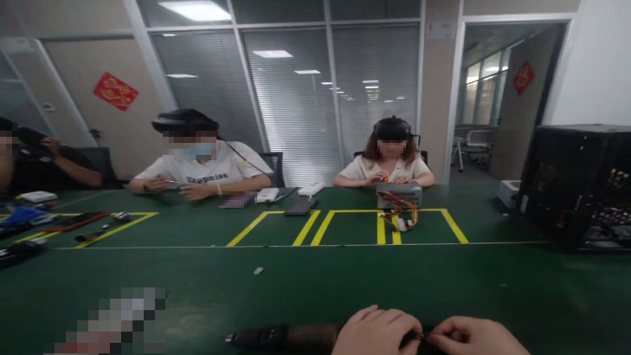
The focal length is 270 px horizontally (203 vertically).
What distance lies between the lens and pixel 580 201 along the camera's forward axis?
469 mm

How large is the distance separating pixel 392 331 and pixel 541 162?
685mm

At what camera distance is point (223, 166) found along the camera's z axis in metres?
1.391

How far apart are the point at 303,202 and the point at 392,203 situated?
1.284ft

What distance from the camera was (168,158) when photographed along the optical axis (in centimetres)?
143.2

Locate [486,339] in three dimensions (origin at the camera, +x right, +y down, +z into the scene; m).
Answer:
(0.198, 0.255, 0.256)

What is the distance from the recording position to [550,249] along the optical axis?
502mm

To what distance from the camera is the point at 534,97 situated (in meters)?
2.577

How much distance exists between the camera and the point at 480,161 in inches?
172.23

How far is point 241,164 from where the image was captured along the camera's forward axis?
132.8cm

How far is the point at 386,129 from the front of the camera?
122.1 centimetres

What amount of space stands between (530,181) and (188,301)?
91.0cm

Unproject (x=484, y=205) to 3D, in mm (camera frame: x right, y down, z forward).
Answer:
(651, 139, 918)

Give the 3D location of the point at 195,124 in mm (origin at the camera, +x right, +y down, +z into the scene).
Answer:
(-465, -276, 1264)

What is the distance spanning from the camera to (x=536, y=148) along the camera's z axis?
0.651 m
